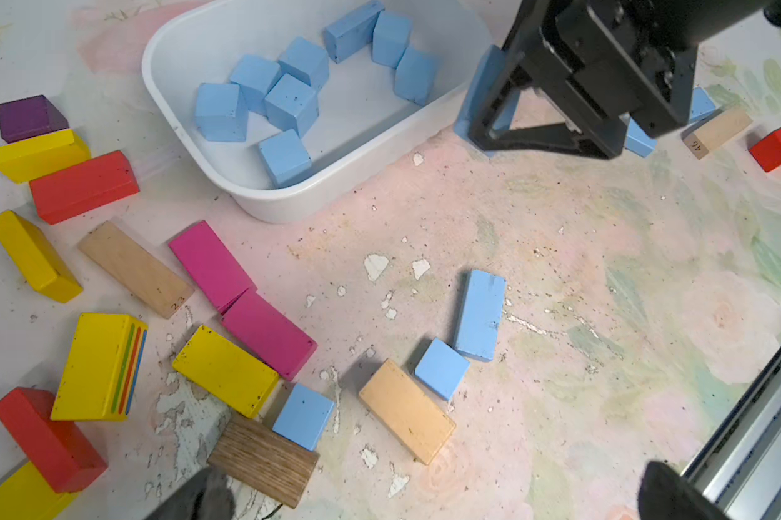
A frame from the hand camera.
To touch the dark grained wooden block near 255,456 and then the brick near 52,442, should the gripper travel to the left or right?
Left.
From the camera's view, which side of the brick near 52,442 should you push, right or left, to slide it away from the dark grained wooden block near 255,456?
Right.
